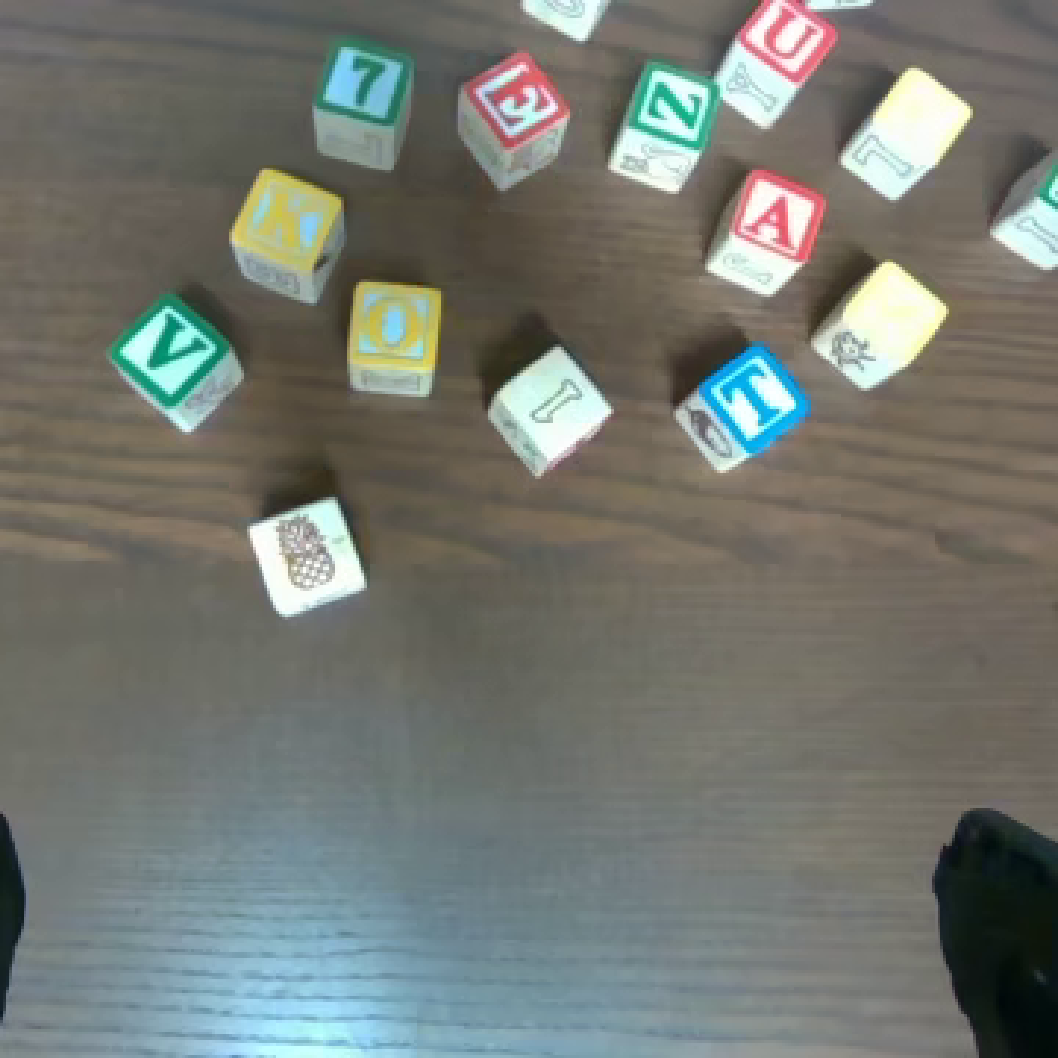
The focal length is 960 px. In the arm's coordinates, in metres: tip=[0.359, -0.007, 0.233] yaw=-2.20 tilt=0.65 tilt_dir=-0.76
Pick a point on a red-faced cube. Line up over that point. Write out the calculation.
Red-faced cube: at (512, 107)
Going straight down, the gripper lands at: (393, 758)
Offset right in the image: about 0.035 m
Offset up in the image: about 0.229 m
Image right, in the arm's axes = (cos(yaw), sin(yaw)) = (cos(-2.20), sin(-2.20)) = (-0.589, -0.808)
Image up, in the arm's axes = (-sin(yaw), cos(yaw)) = (0.808, -0.589)
Move = offset right * image right + offset up * image up = 0.035 * (-0.589, -0.808) + 0.229 * (0.808, -0.589) = (0.164, -0.163) m
Goal = tip + move = (0.359, -0.007) + (0.164, -0.163) = (0.523, -0.170) m
Length of the move = sqrt(0.164^2 + (-0.163)^2) = 0.231 m
Already lined up (within 0.02 m)? 0.231 >= 0.02, so no
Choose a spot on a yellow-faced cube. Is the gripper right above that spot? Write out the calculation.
Yellow-faced cube: at (292, 224)
Going straight down, the gripper lands at: (393, 758)
Offset right in the image: about -0.041 m
Offset up in the image: about 0.178 m
Image right, in the arm's axes = (cos(yaw), sin(yaw)) = (cos(-2.20), sin(-2.20)) = (-0.589, -0.808)
Image up, in the arm's axes = (-sin(yaw), cos(yaw)) = (0.808, -0.589)
Move = offset right * image right + offset up * image up = -0.041 * (-0.589, -0.808) + 0.178 * (0.808, -0.589) = (0.168, -0.072) m
Goal = tip + move = (0.359, -0.007) + (0.168, -0.072) = (0.527, -0.079) m
Length of the move = sqrt(0.168^2 + (-0.072)^2) = 0.183 m
Lined up (within 0.02 m)? 0.183 >= 0.02, so no
